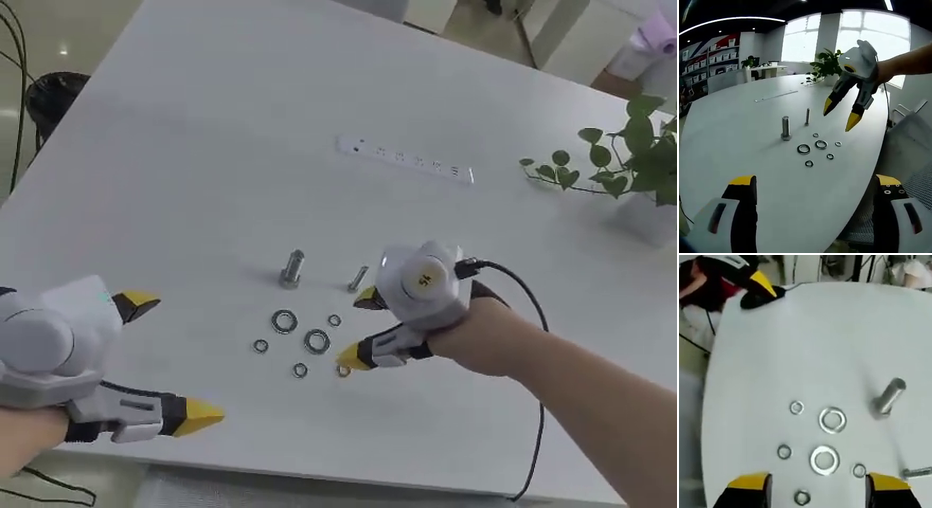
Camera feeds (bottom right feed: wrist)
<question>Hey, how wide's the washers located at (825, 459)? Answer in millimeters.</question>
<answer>My estimate is 35mm.</answer>
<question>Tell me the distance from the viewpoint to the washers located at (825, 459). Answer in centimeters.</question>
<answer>Roughly 19.0cm.</answer>
